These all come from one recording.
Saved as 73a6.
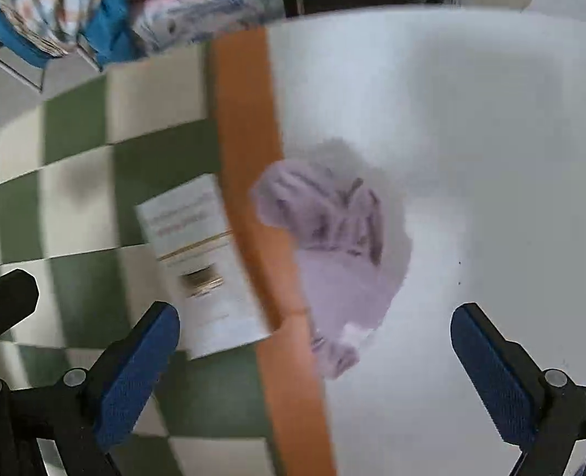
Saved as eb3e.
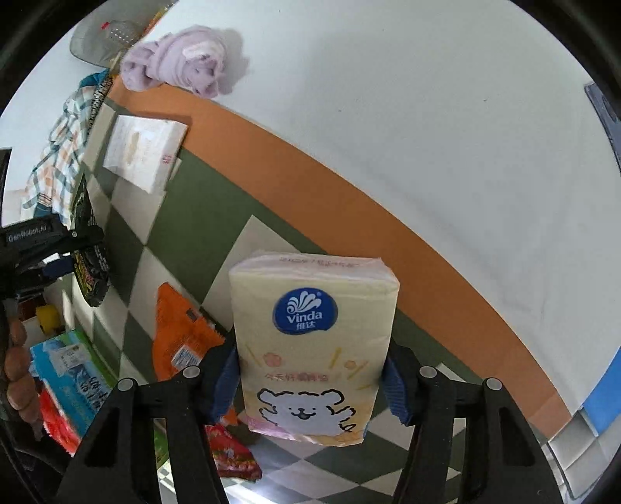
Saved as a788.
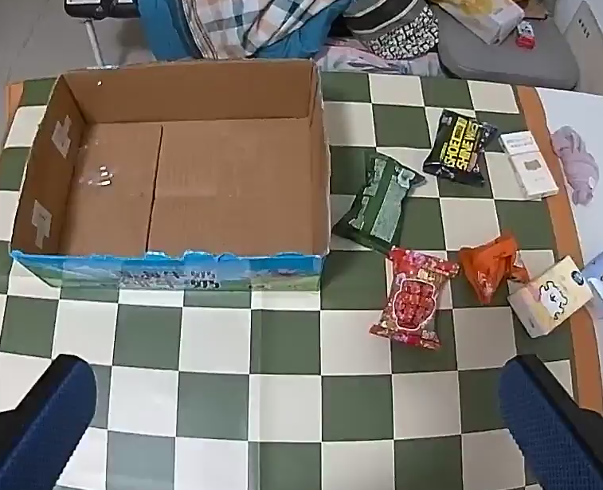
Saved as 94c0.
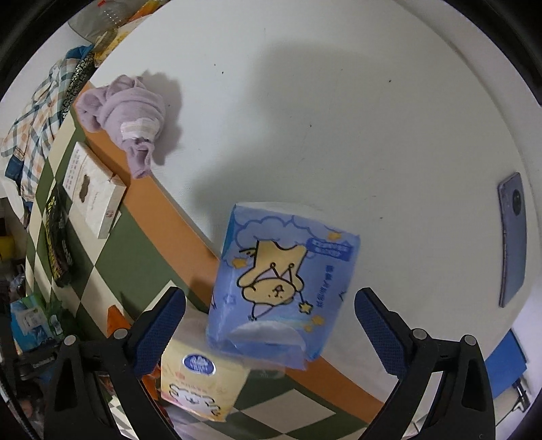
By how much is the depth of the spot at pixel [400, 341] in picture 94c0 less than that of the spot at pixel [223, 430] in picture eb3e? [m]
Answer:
0.093
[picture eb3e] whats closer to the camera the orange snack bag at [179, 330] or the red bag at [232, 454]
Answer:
orange snack bag
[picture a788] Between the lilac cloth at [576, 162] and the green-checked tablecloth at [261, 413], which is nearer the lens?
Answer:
green-checked tablecloth
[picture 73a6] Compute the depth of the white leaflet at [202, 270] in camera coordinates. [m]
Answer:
0.195
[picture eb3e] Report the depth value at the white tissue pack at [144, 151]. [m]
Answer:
0.126
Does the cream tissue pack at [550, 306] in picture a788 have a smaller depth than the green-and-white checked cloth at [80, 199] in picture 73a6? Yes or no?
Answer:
no
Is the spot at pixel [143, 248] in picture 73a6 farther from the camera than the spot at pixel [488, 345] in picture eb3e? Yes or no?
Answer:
yes
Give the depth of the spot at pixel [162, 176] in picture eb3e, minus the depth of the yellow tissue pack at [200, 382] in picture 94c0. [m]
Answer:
0.036
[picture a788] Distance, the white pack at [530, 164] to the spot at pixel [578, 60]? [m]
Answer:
0.764
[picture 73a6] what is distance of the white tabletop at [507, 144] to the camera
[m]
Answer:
0.188
